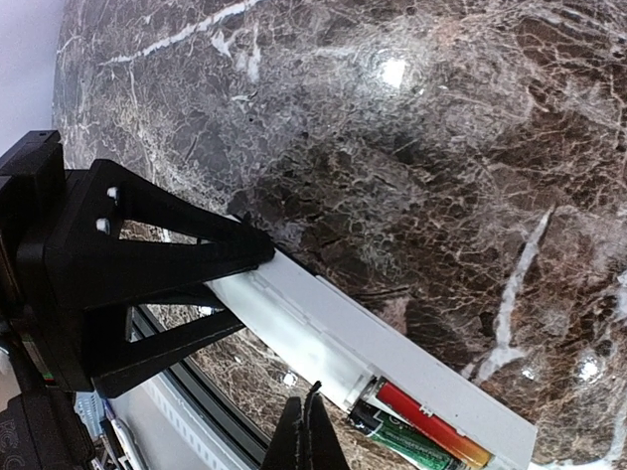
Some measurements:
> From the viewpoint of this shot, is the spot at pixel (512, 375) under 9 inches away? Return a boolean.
True
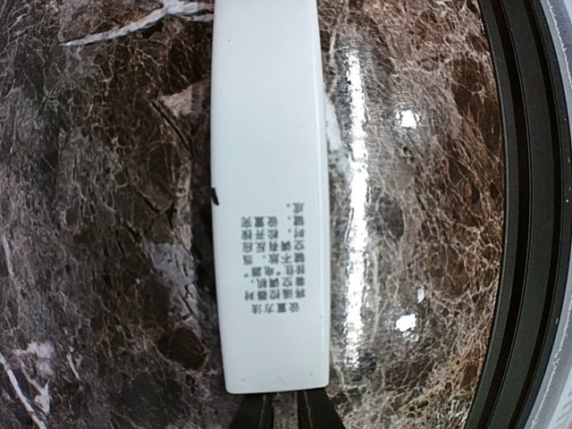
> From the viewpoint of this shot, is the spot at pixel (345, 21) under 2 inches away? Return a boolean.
False
